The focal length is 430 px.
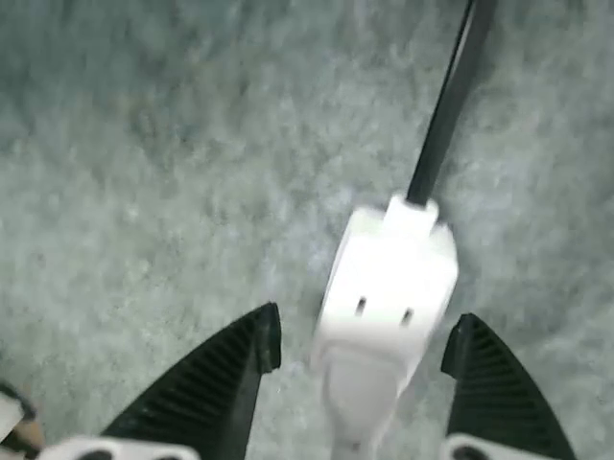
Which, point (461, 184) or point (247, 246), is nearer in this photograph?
point (461, 184)

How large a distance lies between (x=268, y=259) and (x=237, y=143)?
0.040m

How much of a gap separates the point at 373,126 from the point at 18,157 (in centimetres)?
11.3

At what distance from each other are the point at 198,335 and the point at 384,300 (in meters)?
0.087

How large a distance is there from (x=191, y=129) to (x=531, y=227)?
9.8cm

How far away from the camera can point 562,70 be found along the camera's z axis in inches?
3.85

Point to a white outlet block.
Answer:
[389,278]

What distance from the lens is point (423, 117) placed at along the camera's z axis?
0.109 metres

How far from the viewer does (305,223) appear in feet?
0.433

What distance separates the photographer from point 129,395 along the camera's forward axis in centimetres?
19.8

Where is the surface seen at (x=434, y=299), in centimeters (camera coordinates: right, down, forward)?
(3.0, 1.8, 11.2)

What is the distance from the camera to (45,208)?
14.8 cm

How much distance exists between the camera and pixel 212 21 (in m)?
0.106

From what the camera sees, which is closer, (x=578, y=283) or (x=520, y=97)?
(x=520, y=97)

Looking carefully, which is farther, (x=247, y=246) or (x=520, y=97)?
(x=247, y=246)

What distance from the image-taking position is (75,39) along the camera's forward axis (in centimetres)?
11.4

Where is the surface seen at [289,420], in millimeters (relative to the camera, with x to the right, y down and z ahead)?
(-12, 82, 188)

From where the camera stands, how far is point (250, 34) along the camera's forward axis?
0.347 feet
